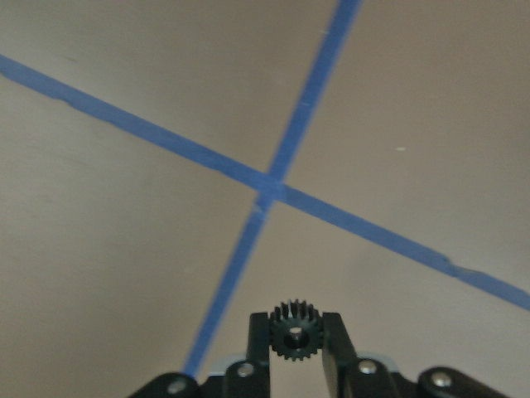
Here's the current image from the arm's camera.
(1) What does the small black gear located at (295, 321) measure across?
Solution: 1.9 cm
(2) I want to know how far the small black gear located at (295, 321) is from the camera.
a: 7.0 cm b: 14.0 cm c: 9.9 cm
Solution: b
